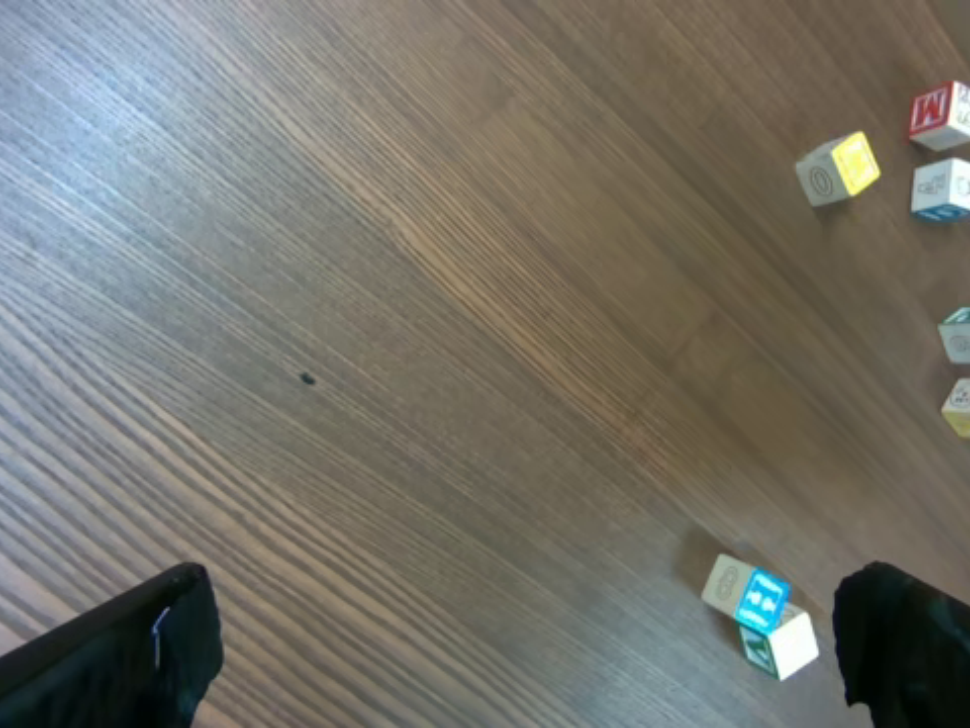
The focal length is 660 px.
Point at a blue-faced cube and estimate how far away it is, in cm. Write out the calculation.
Pixel: (948, 180)
Endpoints: (947, 160), (947, 221)
Apparent size = 221 - 160 = 61 px
True size: about 3.9 cm
Depth = focal length * true size / apparent size = 660 * 3.9 / 61 = 42.2 cm
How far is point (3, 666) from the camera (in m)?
0.064
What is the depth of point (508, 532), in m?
0.333
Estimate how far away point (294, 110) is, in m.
0.295
